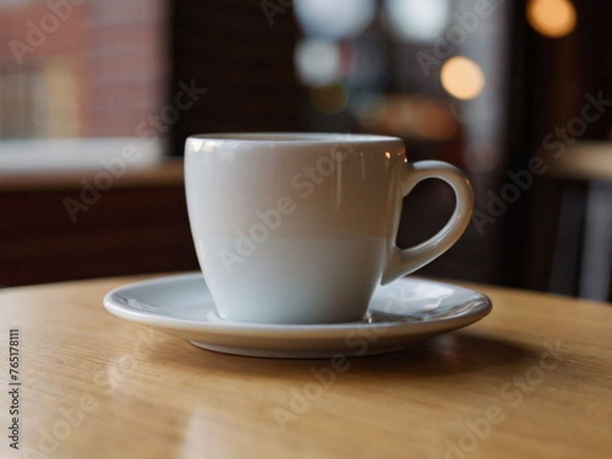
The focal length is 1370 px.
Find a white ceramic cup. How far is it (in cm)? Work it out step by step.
Position in the image: (307, 222)
Opposite edges: (192, 227), (469, 214)
Size in the image = sqrt((469 - 192)^2 + (227 - 214)^2) = 277 px
Real size ≈ 10.6 cm
Depth = focal length * real size / size in the image = 1370 * 10.6 / 277 = 52.4 cm
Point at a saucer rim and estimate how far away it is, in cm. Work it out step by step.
Position in the image: (290, 331)
Opposite edges: (107, 309), (488, 312)
Size in the image = sqrt((488 - 107)^2 + (312 - 309)^2) = 381 px
Real size ≈ 13.9 cm
Depth = focal length * real size / size in the image = 1370 * 13.9 / 381 = 50.0 cm
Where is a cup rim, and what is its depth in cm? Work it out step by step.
Position in the image: (293, 137)
Opposite edges: (187, 137), (400, 140)
Size in the image = sqrt((400 - 187)^2 + (140 - 137)^2) = 213 px
Real size ≈ 9.2 cm
Depth = focal length * real size / size in the image = 1370 * 9.2 / 213 = 59.2 cm
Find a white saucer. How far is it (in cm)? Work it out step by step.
Position in the image: (350, 339)
Opposite edges: (108, 310), (486, 313)
Size in the image = sqrt((486 - 108)^2 + (313 - 310)^2) = 378 px
Real size ≈ 14.1 cm
Depth = focal length * real size / size in the image = 1370 * 14.1 / 378 = 51.1 cm
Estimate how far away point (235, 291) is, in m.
0.533
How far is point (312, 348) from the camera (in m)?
0.490
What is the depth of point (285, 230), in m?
0.516
